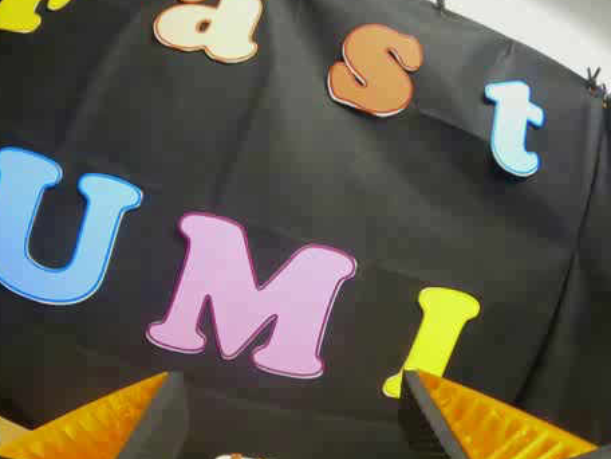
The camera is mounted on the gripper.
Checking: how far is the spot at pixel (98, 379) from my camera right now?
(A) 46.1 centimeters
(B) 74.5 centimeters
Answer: B
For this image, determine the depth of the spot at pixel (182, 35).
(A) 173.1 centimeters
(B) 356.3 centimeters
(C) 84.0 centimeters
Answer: C
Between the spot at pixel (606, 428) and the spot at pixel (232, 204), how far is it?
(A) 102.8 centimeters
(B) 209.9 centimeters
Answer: A
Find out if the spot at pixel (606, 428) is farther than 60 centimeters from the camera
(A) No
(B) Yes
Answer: B
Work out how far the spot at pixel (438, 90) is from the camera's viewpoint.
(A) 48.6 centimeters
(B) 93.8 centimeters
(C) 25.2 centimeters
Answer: B
